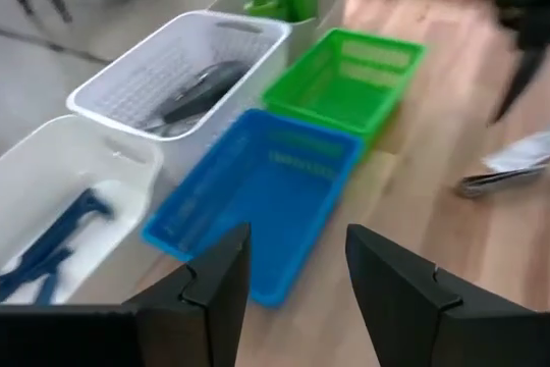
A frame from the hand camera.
Operator: Report fingertip-to-green tray located at (339, 91) range. Answer in a sentence.
Robot: Measured at the fingertips, my distance to the green tray located at (339, 91) is 32.2 centimetres.
Operator: Report fingertip-to-blue tray located at (266, 181) range. Answer in a sentence.
Robot: Measured at the fingertips, my distance to the blue tray located at (266, 181) is 21.0 centimetres.
